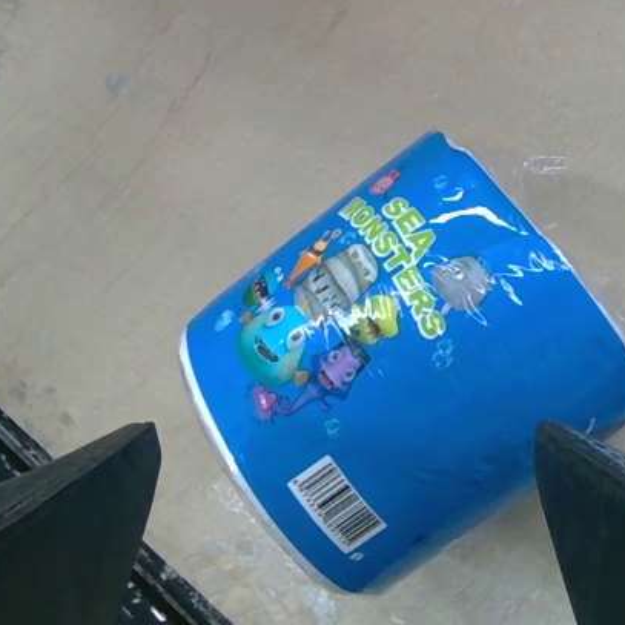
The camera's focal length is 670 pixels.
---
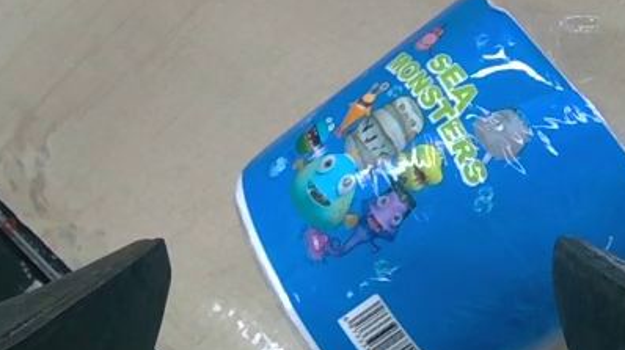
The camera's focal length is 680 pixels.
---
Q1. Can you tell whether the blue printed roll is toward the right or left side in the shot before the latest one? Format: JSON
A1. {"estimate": "right"}

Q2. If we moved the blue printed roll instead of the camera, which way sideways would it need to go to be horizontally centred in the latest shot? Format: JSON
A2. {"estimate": "left"}

